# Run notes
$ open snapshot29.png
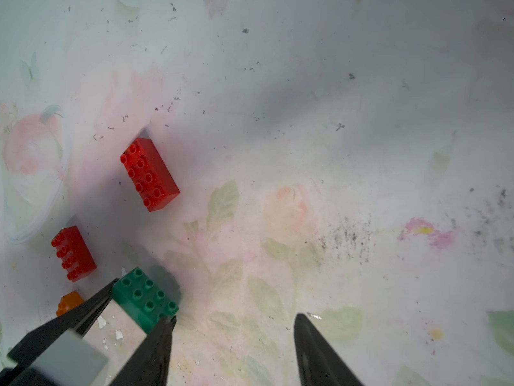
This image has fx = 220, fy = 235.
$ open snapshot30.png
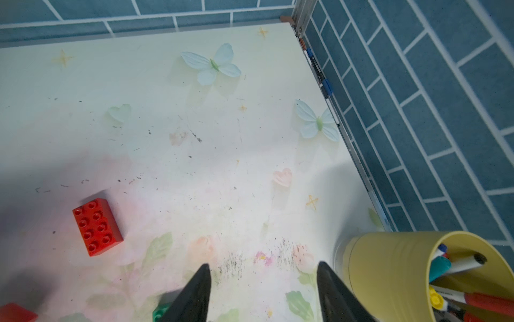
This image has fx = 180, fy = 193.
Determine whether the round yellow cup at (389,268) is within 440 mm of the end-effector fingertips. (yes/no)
Yes
